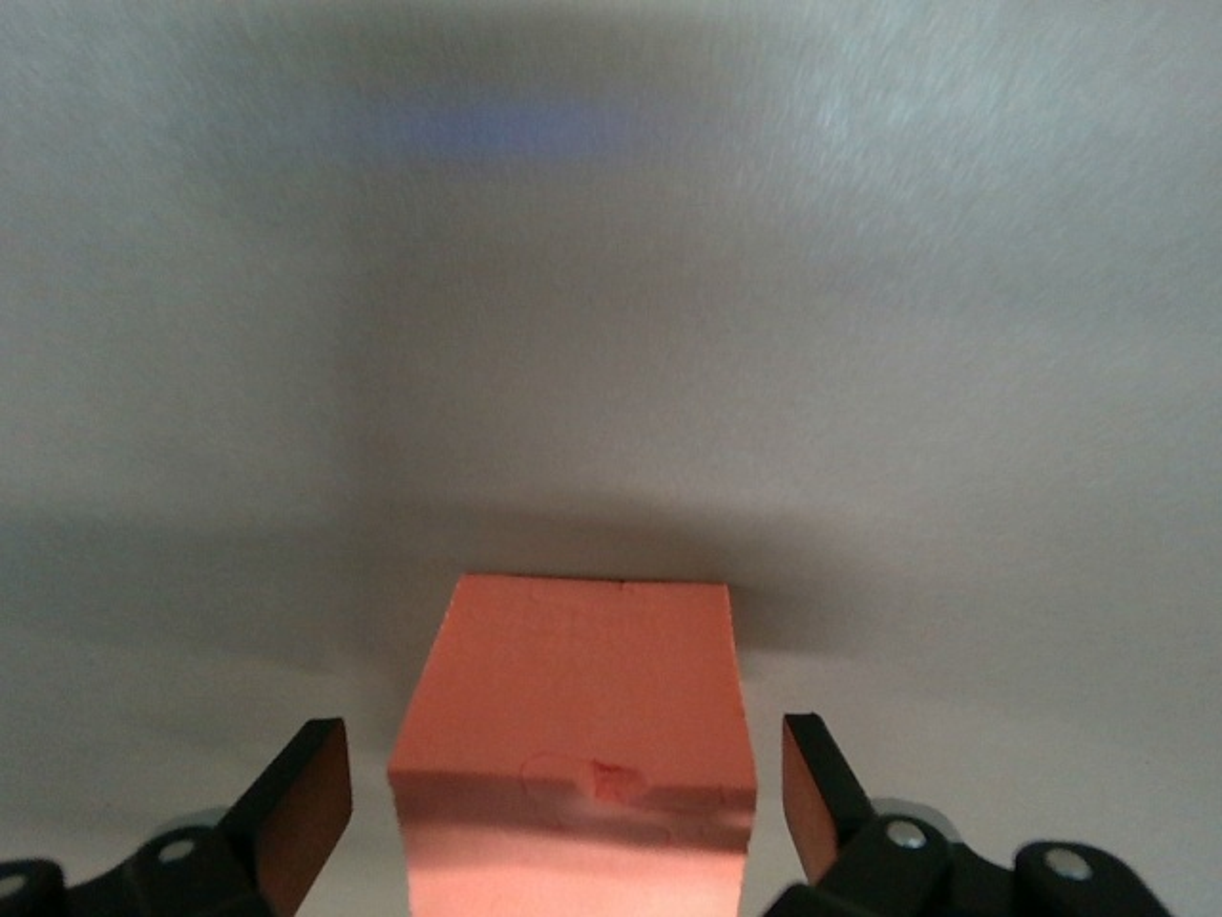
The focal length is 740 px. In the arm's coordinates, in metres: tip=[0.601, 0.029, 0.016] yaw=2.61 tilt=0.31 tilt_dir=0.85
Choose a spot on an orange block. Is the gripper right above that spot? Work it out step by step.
Orange block: pixel (568, 747)
Going straight down, the gripper lands at: (567, 730)
Error right in the image ≈ 0.004 m
Error up in the image ≈ 0.028 m, after correcting for the viewing angle (in raw pixels, the point is below the landing spot)
Image right, in the arm's axes = (cos(yaw), sin(yaw)) = (cos(2.61), sin(2.61)) = (-0.862, 0.507)
Image up, in the arm's axes = (-sin(yaw), cos(yaw)) = (-0.507, -0.862)
Move = error right × image right + error up × image up = 0.004 × (-0.862, 0.507) + 0.028 × (-0.507, -0.862) = (-0.018, -0.022) m
New position = tip + move = (0.601, 0.029) + (-0.018, -0.022) = (0.583, 0.007) m
Length of the move = √((-0.018)² + (-0.022)²) = 0.028 m
Lined up (within 0.02 m)? 0.028 ≥ 0.02, so no
